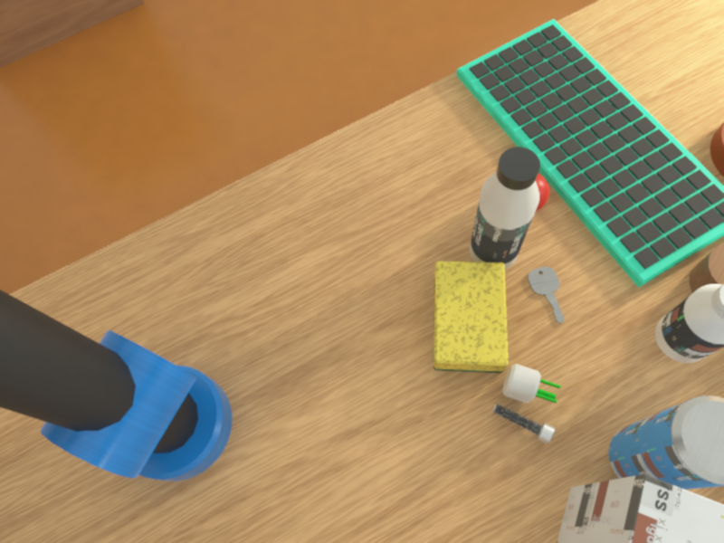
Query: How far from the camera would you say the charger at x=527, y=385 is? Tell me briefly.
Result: From where the picture was taken, the charger at x=527, y=385 is about 46.2 centimeters away.
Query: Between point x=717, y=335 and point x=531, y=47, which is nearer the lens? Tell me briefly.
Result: Comparing point x=531, y=47 with point x=717, y=335, the nearer to the camera is point x=717, y=335.
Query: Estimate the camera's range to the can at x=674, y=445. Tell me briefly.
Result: Looking through the camera, the can at x=674, y=445 is about 34.9 centimeters away.
